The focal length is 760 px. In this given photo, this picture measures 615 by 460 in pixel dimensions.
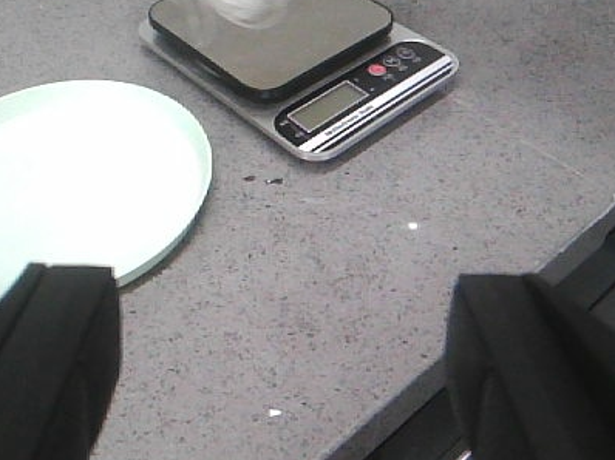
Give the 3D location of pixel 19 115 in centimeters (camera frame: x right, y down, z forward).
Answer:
(-19.2, -7.6, 49.7)

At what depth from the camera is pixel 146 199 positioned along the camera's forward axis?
0.450 meters

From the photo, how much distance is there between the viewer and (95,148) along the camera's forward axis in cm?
48.0

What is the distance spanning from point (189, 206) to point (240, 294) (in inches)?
2.55

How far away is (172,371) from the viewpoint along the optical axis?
1.250ft

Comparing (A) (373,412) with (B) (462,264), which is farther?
(B) (462,264)

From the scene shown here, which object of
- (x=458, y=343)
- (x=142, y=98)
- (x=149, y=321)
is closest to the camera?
(x=458, y=343)

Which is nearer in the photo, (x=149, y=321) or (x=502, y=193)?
(x=149, y=321)

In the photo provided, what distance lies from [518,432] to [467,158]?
405 millimetres

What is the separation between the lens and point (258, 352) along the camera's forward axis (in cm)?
38.7

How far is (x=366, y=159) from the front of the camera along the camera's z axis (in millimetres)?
478

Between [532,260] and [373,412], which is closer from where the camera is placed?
[373,412]

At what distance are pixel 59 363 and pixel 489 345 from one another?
0.052m

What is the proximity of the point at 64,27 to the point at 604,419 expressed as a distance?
0.579 m

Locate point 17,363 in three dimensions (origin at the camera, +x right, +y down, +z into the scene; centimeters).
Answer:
(-3.3, 1.5, 8.9)

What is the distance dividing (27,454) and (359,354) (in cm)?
31.5

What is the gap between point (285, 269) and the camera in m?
0.421

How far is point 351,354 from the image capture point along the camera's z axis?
1.267 feet

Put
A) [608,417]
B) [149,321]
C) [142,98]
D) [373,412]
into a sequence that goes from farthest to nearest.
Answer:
[142,98] → [149,321] → [373,412] → [608,417]

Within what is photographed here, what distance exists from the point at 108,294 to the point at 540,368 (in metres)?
0.057

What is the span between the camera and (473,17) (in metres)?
0.586

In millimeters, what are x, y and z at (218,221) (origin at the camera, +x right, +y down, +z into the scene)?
(-52, -5, 445)

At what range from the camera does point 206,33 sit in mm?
511
